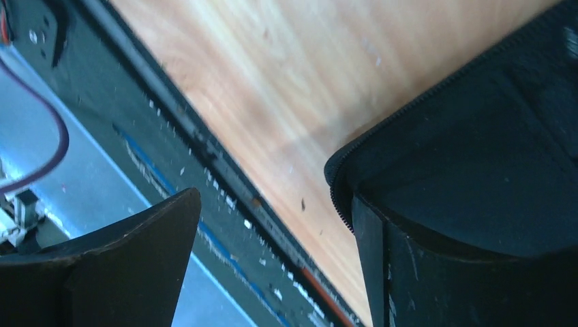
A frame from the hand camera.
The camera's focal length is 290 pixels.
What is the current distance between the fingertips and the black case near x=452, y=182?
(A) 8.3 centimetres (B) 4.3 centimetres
(A)
